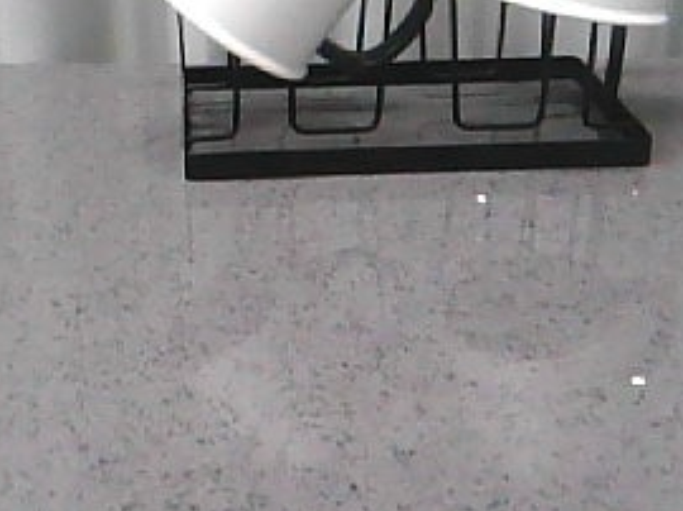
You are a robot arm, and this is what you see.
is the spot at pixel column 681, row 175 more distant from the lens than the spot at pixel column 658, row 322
yes

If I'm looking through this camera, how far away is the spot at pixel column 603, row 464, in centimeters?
40

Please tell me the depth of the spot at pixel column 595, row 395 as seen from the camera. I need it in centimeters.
43

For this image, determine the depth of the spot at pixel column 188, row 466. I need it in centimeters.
39

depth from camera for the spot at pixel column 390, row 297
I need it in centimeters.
49

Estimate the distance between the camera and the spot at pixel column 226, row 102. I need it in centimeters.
68

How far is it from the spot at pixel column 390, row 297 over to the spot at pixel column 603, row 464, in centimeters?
12

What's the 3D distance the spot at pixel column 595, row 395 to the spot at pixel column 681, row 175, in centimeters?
21

